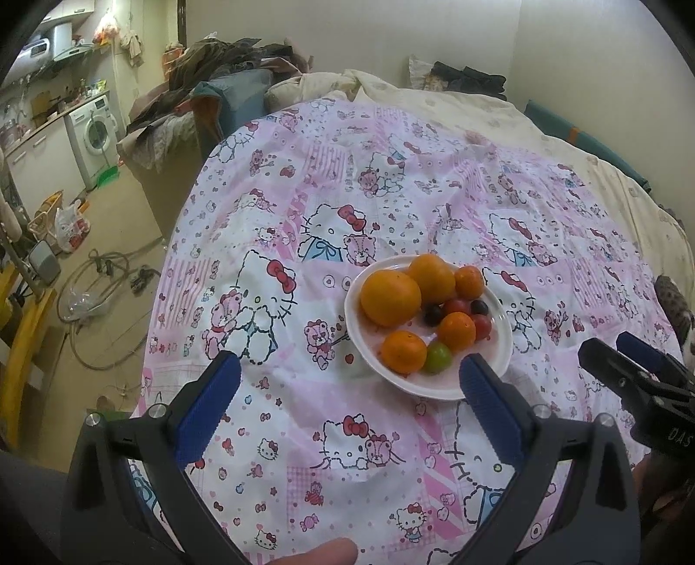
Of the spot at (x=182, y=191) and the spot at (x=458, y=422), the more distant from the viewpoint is the spot at (x=182, y=191).
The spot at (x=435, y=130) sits 28 inches from the camera.
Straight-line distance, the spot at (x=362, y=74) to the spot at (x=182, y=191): 32 inches.
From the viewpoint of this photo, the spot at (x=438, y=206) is 17 inches away.
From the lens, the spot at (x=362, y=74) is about 34 inches away.
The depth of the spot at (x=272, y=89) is 25 inches.
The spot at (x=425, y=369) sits 10 inches from the camera.
